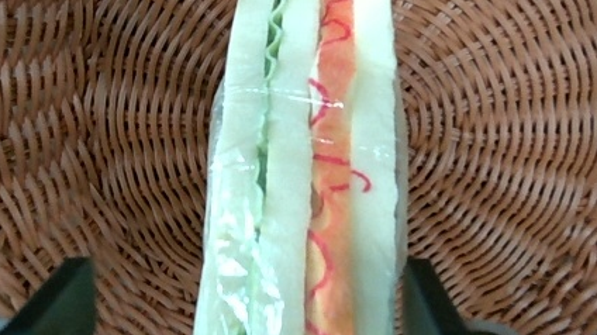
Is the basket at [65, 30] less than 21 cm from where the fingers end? Yes
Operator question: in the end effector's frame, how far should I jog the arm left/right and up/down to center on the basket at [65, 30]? 7.4 cm to the left, 6.9 cm up
